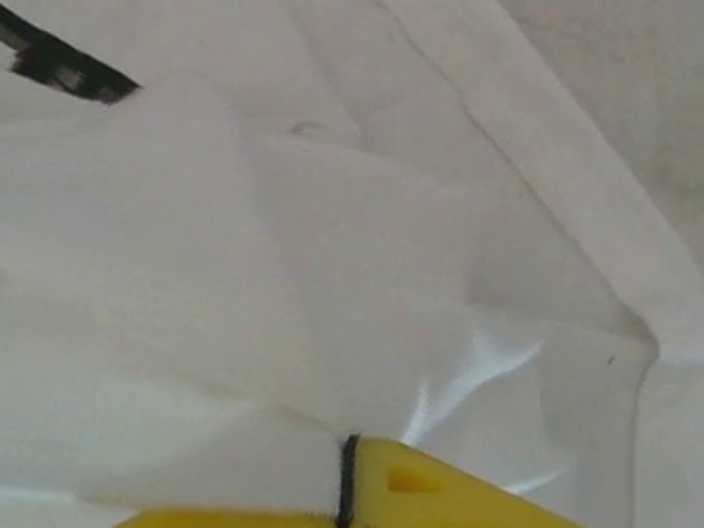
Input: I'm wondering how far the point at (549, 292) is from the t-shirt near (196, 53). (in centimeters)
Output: 14.1 cm
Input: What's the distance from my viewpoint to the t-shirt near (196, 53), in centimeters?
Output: 27.2 cm
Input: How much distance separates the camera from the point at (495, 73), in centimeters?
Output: 27.4 cm
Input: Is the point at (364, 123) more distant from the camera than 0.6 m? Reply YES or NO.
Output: NO
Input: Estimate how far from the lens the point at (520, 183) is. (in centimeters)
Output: 27.0 cm
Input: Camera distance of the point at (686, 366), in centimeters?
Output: 25.8 cm
